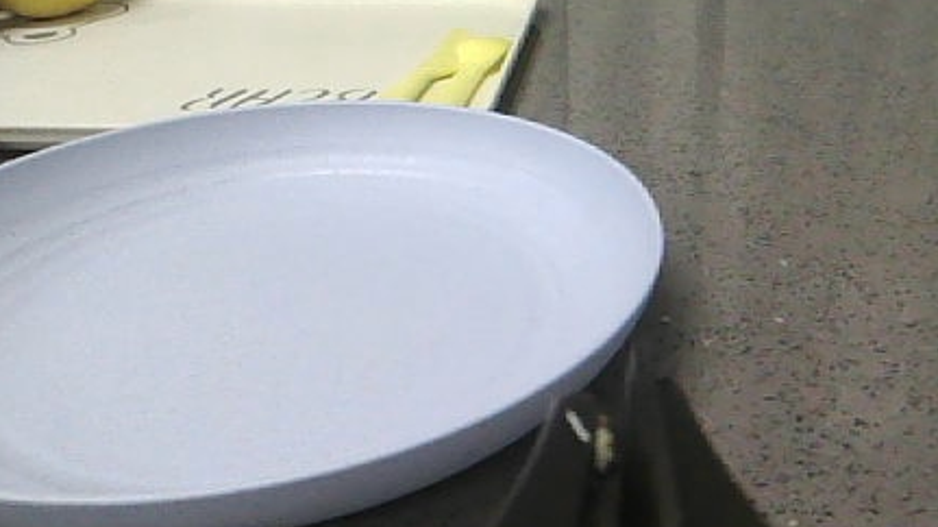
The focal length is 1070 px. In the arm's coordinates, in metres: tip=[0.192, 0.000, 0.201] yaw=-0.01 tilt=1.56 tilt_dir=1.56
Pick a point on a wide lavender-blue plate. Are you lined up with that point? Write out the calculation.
Wide lavender-blue plate: pixel (240, 301)
Going straight down, the gripper lands: below the image
Error right in the image ≈ -0.118 m
Error up in the image ≈ 0.195 m
Image right, in the arm's axes = (cos(yaw), sin(yaw)) = (cos(-0.01), sin(-0.01)) = (1.000, -0.010)
Image up, in the arm's axes = (-sin(yaw), cos(yaw)) = (0.010, 1.000)
Move = error right × image right + error up × image up = -0.118 × (1.000, -0.010) + 0.195 × (0.010, 1.000) = (-0.116, 0.196) m
Target = tip + move = (0.192, 0.000) + (-0.116, 0.196) = (0.076, 0.196) m
Distance to move = √((-0.116)² + 0.196²) = 0.228 m
Lined up (within 0.02 m)? 0.228 ≥ 0.02, so no
